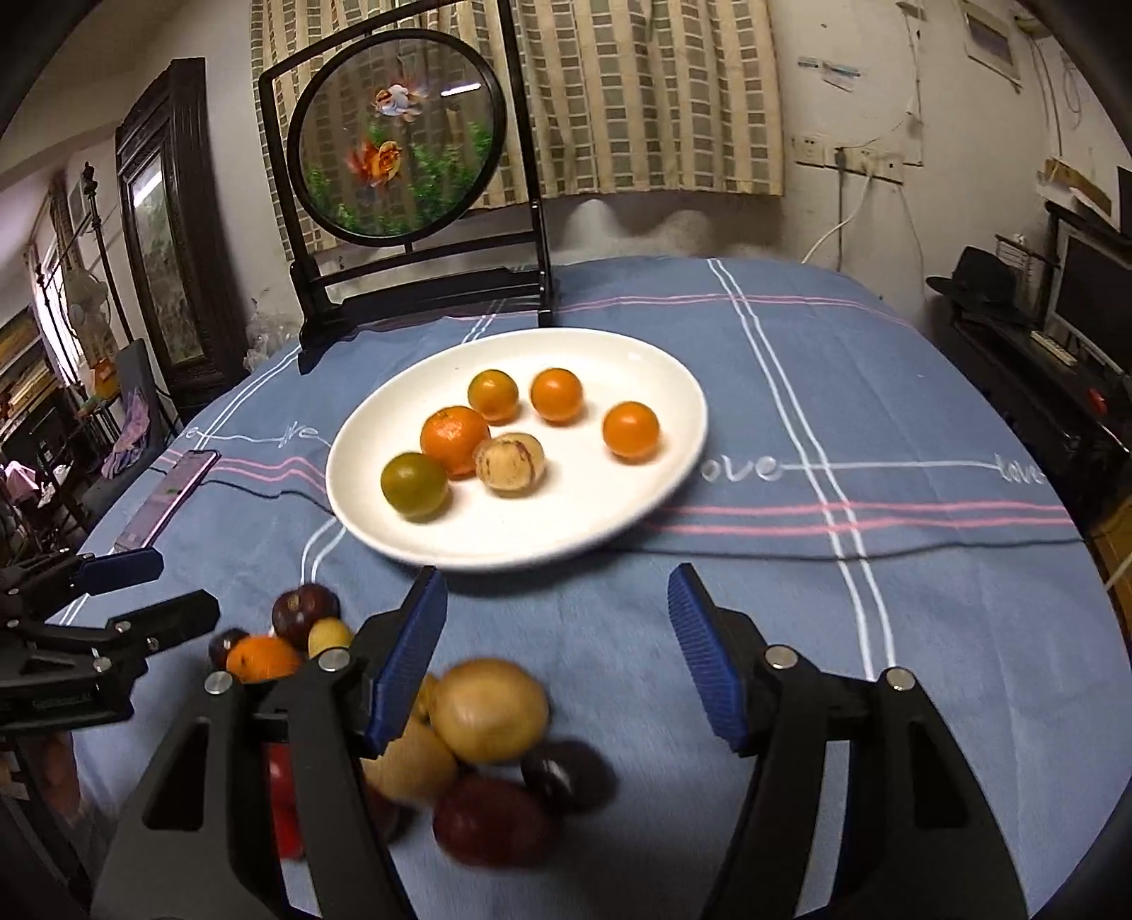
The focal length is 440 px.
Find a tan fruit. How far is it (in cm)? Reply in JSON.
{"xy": [509, 461], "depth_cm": 23.9}
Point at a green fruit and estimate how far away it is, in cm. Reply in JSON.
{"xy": [414, 483], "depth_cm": 23.3}
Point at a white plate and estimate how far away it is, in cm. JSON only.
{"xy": [587, 496], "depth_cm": 24.8}
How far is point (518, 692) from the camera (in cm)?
14.1
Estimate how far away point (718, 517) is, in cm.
22.1
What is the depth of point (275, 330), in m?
1.298
